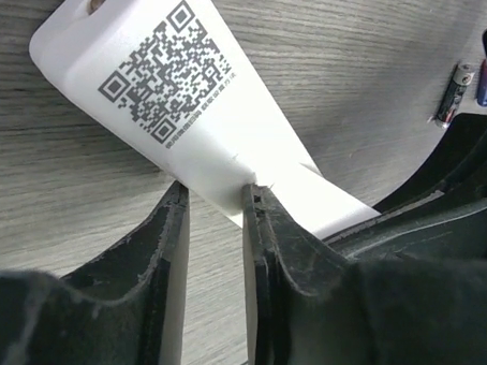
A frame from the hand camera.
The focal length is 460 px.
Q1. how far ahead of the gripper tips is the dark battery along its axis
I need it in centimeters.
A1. Around 11.4cm.

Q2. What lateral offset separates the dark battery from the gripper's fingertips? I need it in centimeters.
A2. Right by 13.7cm.

